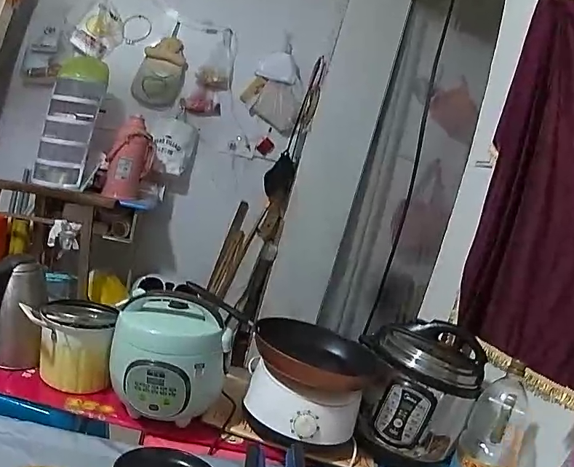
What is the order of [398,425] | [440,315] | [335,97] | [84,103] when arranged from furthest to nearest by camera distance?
[335,97], [84,103], [440,315], [398,425]

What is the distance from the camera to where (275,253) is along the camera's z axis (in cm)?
222.4

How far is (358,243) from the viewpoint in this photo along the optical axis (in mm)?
2300

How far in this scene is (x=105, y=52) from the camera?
2068 millimetres

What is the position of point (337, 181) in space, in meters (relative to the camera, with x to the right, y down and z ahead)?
(0.243, -0.258, 2.188)

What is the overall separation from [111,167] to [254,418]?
1420 millimetres

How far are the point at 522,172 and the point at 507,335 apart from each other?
38.6 centimetres

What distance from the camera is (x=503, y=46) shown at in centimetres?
119.3

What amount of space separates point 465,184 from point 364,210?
105.0cm

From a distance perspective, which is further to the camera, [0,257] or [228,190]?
[228,190]

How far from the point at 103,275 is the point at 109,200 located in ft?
1.120

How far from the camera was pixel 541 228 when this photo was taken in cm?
87.3

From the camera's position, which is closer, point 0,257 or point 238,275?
point 0,257

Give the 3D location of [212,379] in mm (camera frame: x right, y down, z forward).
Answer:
(-128, 246, 728)

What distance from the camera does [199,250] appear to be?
2307 mm

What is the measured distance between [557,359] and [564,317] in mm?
82

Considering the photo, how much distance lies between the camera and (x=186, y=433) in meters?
0.721

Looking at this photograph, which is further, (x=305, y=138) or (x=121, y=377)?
(x=305, y=138)

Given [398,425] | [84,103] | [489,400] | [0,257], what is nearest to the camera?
[489,400]

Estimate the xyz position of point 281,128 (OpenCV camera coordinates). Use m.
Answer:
(-0.023, -0.543, 2.264)

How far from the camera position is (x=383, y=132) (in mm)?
2245

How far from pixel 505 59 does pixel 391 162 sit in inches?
44.59

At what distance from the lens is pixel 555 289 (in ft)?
2.556
